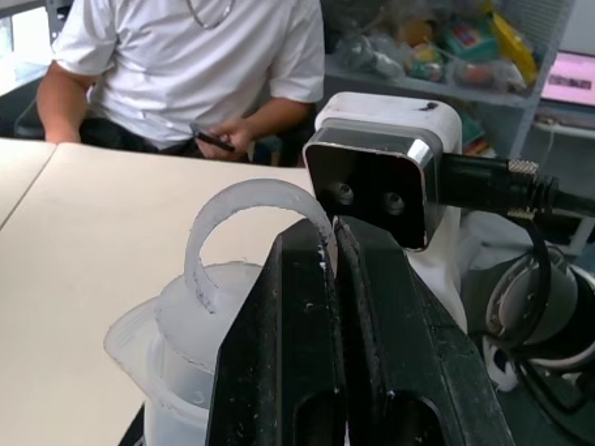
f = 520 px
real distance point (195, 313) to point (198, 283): 0.6 centimetres
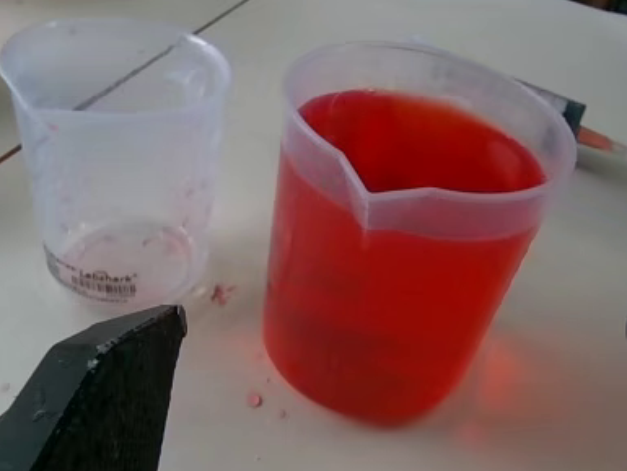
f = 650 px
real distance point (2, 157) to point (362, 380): 20.1 centimetres
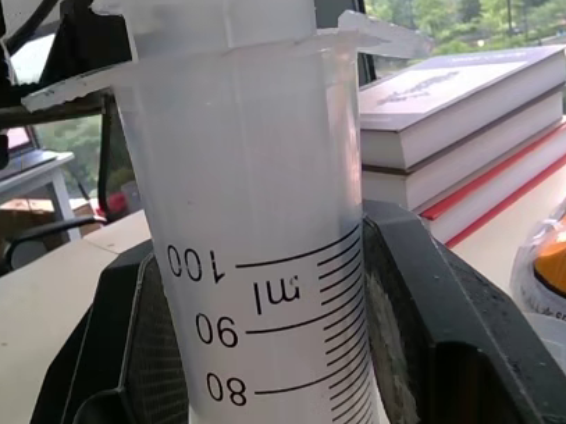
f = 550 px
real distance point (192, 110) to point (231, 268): 2.2 centimetres
